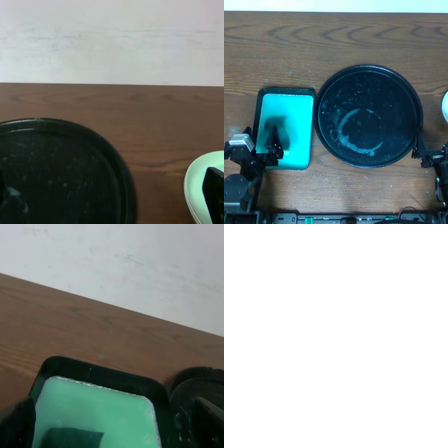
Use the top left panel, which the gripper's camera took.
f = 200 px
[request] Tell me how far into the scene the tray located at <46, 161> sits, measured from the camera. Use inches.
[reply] 12.6
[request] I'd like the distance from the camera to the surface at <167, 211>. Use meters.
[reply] 0.251
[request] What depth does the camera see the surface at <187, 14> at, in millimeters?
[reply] 492
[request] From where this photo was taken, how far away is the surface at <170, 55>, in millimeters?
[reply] 540
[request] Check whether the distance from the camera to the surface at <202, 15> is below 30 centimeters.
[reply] nope
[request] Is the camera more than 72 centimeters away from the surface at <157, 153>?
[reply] nope
